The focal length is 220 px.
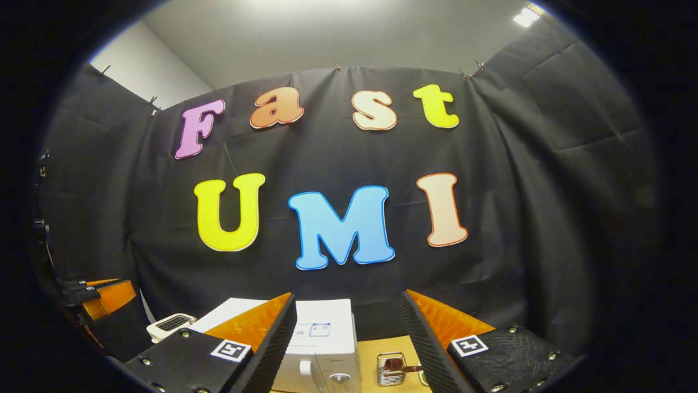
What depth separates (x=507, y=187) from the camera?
66.9cm

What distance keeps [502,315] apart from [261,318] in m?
0.967

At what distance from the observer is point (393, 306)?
630 millimetres

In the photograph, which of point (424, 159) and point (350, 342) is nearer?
point (350, 342)

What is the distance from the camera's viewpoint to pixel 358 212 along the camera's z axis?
2.293ft

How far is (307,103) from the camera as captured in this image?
752mm

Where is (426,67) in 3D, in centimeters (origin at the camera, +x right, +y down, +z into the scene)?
(43.7, -82.2, 89.8)

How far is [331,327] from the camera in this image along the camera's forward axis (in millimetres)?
389

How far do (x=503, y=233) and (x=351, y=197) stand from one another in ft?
2.076

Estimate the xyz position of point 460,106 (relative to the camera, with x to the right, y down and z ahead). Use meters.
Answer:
(0.524, -0.487, 0.798)

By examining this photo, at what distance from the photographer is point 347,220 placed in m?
0.692

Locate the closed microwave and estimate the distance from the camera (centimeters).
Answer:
[318,355], 27.9 centimeters

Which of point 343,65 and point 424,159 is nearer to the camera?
point 424,159

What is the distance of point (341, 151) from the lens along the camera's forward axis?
0.732 metres

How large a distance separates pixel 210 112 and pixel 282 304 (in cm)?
98.2

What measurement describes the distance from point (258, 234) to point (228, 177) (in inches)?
10.49

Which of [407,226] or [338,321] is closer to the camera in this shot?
[338,321]

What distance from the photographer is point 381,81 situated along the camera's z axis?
814 mm
